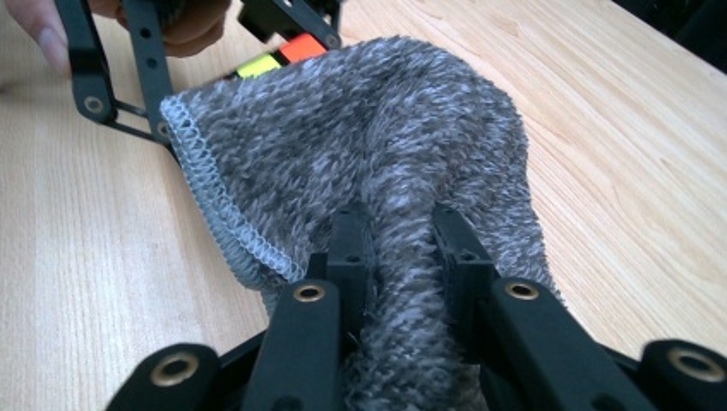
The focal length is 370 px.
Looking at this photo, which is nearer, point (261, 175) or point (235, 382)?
point (235, 382)

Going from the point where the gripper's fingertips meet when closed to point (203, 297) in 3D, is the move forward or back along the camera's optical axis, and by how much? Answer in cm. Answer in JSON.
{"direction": "forward", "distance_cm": 6.4}

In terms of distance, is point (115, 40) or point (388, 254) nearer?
point (388, 254)

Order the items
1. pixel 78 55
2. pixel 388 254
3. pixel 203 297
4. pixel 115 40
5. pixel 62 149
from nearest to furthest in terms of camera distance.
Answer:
pixel 388 254 < pixel 78 55 < pixel 203 297 < pixel 62 149 < pixel 115 40

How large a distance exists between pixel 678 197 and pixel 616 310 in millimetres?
120

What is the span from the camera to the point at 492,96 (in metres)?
0.118

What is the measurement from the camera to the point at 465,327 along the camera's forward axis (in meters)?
0.079

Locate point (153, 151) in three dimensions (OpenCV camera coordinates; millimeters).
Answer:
(-125, -32, 222)

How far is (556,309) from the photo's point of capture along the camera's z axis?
0.064 m

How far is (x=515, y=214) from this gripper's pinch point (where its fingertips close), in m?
0.040

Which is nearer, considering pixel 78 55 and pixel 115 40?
pixel 78 55

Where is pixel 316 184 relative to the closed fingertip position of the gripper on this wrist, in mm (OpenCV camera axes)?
(-21, -12, -12)

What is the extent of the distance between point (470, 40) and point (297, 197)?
314mm

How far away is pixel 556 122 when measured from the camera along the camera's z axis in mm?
292

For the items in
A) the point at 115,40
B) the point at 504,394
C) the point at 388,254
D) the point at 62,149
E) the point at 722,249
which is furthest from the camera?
the point at 115,40

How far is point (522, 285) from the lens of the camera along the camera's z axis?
0.232ft

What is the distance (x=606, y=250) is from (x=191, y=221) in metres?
0.242

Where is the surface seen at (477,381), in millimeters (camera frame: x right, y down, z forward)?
(24, 37, 78)

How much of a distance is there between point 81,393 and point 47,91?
19.7 centimetres

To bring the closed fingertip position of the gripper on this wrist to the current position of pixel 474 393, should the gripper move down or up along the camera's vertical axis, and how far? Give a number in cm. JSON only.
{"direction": "down", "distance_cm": 3.3}

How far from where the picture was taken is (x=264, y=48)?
29.7 centimetres

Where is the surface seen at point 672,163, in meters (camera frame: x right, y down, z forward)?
(0.237, -0.032, 0.283)

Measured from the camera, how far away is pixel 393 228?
3.56 inches

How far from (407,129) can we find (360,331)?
0.054 meters

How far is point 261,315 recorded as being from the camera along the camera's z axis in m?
0.175

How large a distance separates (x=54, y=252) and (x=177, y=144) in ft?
0.456

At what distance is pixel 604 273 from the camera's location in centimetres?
21.6
